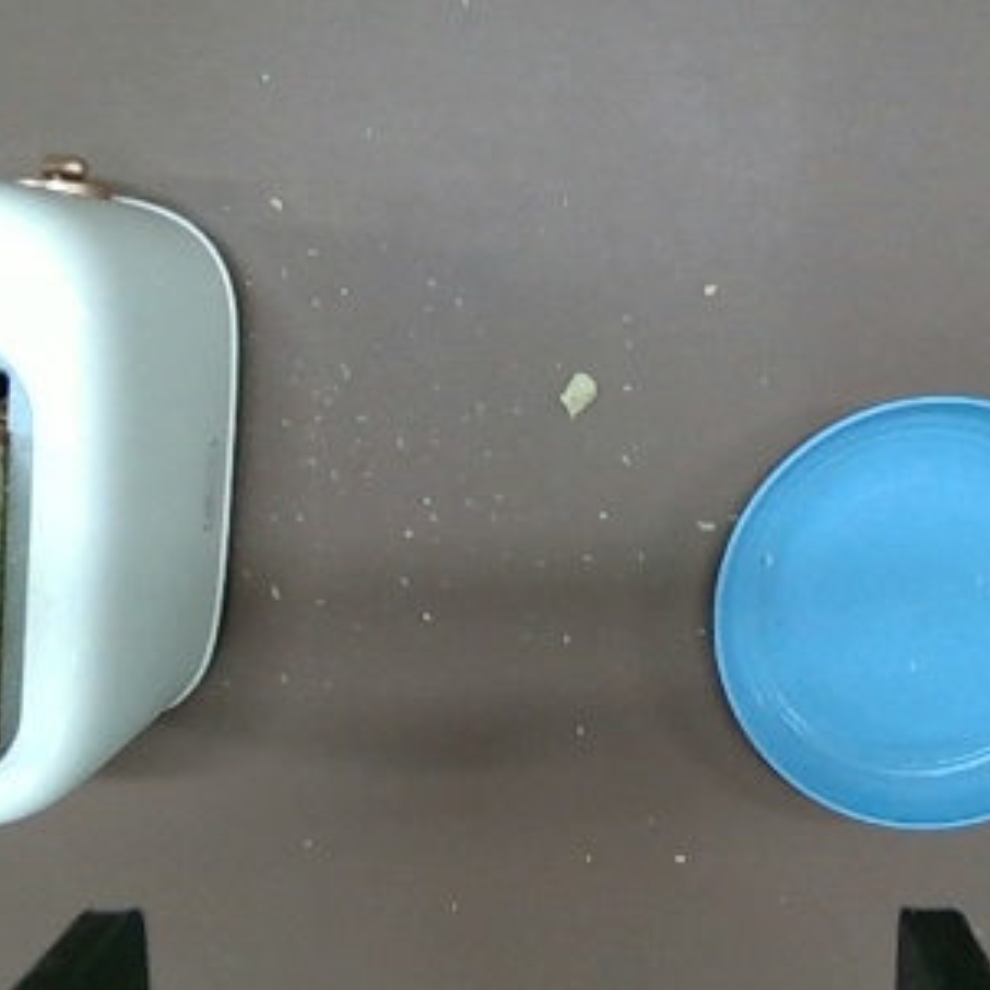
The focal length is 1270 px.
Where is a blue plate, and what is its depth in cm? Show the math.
Position in the image: (935, 604)
Endpoints: (934, 398), (934, 827)
Apparent size = 827 - 398 = 429 px
Actual size ≈ 19.7 cm
Distance from the camera = focal length × actual size / apparent size = 1270 × 19.7 / 429 = 58.3 cm
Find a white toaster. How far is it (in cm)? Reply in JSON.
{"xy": [60, 296], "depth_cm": 40.7}
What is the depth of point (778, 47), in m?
0.557
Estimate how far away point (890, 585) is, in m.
0.582
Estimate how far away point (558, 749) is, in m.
0.594
